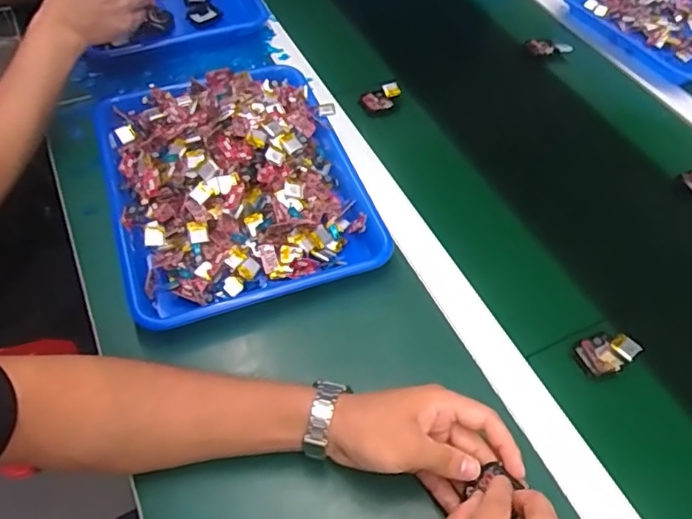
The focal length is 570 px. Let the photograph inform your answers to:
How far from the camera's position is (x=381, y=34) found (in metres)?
1.420

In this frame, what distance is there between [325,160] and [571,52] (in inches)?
16.02

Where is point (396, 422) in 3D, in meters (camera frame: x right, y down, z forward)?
(0.034, 0.111, 0.386)

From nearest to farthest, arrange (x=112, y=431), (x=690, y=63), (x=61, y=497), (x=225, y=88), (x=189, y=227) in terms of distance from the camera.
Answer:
(x=112, y=431), (x=189, y=227), (x=225, y=88), (x=690, y=63), (x=61, y=497)

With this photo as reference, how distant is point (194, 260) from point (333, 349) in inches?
6.17

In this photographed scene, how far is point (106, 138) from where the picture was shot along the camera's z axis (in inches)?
25.03

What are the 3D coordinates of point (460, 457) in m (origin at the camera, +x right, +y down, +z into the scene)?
(0.080, 0.139, 0.400)

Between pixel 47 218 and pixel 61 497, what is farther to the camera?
pixel 61 497

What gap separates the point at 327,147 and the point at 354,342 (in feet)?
0.715

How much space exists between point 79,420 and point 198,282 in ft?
0.542

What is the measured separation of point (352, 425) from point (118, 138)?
0.433 metres

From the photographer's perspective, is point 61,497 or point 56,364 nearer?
point 56,364

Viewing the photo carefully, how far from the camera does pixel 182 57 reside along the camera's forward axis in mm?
742

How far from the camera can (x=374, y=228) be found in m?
0.556

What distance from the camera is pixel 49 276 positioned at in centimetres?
77.3

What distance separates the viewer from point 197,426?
0.411m

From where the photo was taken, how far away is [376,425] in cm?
38.6

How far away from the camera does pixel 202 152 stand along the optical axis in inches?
22.19

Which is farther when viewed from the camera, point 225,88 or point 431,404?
point 225,88

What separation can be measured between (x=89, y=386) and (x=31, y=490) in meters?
0.833

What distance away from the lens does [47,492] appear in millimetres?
1054

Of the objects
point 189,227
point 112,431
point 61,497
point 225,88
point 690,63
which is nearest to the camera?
point 112,431

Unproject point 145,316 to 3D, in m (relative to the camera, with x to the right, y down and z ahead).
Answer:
(-0.171, 0.048, 0.486)
